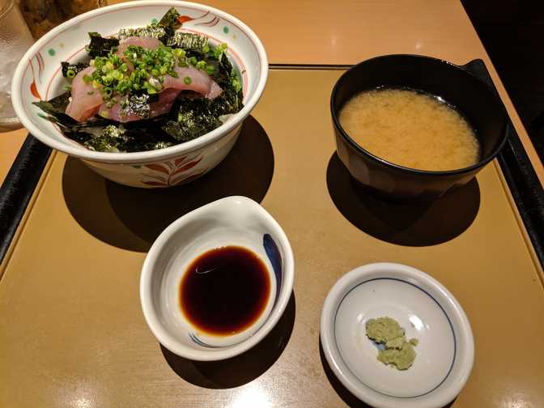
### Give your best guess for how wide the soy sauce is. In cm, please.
about 5.2 cm

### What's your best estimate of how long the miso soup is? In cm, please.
about 8.8 cm

